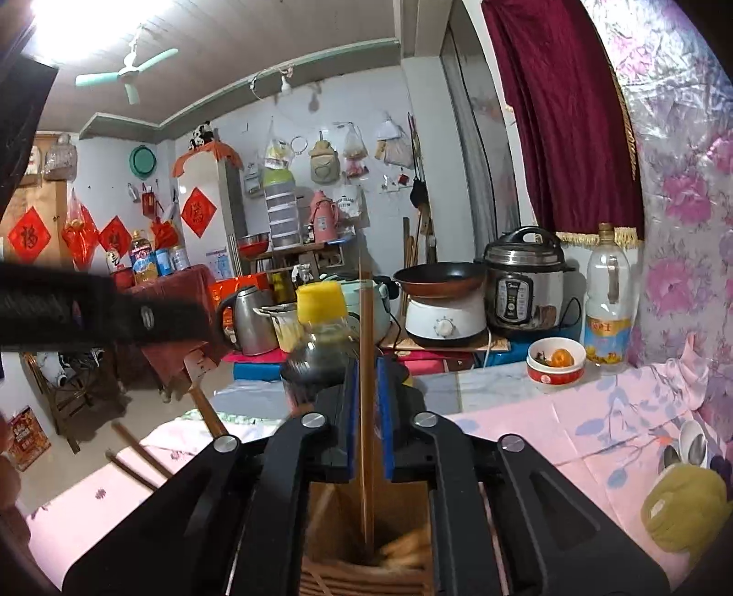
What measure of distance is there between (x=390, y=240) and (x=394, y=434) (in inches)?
88.18

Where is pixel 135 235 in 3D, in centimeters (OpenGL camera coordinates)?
(-144.1, 35.7, -128.6)

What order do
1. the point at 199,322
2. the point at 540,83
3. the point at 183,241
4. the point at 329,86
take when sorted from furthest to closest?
the point at 183,241, the point at 329,86, the point at 540,83, the point at 199,322

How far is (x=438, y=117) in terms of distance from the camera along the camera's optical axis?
5.780 feet

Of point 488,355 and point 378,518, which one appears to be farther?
point 488,355

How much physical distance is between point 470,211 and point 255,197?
5.891 ft

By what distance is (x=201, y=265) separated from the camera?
1847mm

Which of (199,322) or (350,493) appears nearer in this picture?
(199,322)

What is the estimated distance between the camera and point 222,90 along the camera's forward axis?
1655mm

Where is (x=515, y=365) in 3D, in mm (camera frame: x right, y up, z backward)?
(326, -159, -546)

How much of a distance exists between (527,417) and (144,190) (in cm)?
322.0

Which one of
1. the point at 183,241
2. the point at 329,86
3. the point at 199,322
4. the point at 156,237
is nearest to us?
the point at 199,322

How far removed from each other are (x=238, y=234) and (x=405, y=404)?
8.066 ft

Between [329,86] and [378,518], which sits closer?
[378,518]

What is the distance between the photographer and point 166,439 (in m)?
0.379

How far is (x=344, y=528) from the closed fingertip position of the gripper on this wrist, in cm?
13.1

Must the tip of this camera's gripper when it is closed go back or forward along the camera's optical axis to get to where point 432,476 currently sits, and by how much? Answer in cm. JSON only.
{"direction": "back", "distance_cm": 6.8}

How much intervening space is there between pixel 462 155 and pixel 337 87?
1.216 meters

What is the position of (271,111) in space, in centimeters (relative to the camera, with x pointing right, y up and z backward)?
(-85.9, 163.9, -205.2)

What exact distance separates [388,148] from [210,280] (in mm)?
1707

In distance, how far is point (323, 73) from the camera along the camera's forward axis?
6.011 ft

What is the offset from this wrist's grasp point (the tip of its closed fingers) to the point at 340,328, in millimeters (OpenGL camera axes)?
(-19, 13, -55)

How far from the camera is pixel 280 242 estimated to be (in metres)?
1.985

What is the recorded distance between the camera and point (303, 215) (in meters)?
2.079

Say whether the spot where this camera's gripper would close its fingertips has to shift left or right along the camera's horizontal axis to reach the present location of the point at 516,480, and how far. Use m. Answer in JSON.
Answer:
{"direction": "right", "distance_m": 0.034}

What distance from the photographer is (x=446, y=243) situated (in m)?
2.022

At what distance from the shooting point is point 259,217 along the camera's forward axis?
230.4cm
